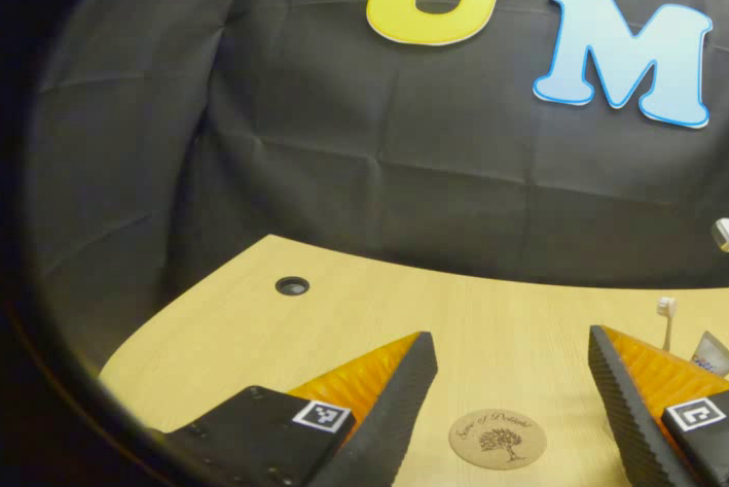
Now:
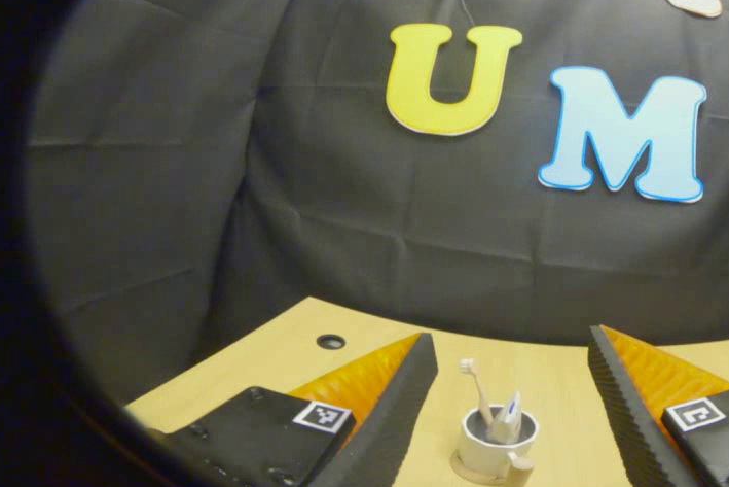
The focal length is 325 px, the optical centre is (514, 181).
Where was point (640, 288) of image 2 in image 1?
[640, 221]
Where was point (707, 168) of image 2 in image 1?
[713, 95]
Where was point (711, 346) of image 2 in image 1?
[710, 294]
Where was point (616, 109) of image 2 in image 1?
[619, 27]
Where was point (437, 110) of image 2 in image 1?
[423, 20]
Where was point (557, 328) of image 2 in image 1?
[552, 262]
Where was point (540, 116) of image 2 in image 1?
[537, 29]
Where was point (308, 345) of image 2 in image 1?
[269, 292]
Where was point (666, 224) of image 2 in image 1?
[670, 150]
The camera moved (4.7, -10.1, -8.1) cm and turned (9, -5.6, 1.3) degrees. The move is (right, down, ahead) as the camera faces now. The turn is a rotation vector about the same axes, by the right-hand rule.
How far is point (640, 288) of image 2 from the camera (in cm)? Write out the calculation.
In image 1: (640, 221)
Lens distortion: too large to triangulate
Depth ~ 73.8 cm
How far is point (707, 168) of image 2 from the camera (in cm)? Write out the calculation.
In image 1: (713, 95)
Lens distortion: too large to triangulate
Depth ~ 72.5 cm
